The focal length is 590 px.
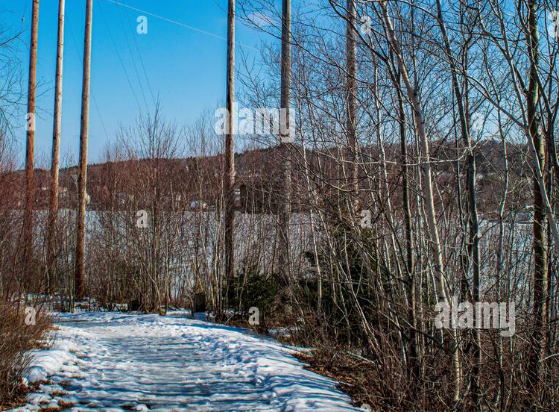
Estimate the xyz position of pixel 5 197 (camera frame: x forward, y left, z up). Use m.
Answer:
(11.19, 5.30, 0.17)

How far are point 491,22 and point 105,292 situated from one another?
13397 millimetres

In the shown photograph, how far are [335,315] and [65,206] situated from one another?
11008 millimetres

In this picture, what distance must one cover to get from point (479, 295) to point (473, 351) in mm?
833

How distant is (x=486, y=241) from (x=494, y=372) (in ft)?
12.9

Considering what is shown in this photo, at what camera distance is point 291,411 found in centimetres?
618

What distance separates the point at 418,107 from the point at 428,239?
1715mm

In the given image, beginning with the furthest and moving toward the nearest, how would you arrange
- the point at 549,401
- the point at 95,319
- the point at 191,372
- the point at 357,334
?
the point at 95,319
the point at 357,334
the point at 191,372
the point at 549,401

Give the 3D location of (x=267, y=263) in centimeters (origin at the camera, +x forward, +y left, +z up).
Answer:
(1555, 31, -147)

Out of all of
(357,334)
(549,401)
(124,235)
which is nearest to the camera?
(549,401)

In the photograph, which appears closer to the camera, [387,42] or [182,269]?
[387,42]

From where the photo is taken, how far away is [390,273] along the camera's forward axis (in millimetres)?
7176

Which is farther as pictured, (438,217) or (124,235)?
(124,235)

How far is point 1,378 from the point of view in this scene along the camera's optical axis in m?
6.26

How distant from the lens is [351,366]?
8.88m

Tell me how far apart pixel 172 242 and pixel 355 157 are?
813 cm

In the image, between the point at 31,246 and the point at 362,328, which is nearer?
the point at 362,328

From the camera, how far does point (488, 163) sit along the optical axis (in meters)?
9.26

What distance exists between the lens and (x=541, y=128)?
5.74m

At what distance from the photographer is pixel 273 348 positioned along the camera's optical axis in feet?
31.8

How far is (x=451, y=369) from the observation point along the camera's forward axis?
674cm

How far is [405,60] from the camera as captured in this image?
711cm

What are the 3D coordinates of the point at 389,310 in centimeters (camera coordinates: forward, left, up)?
(735, -133, -125)
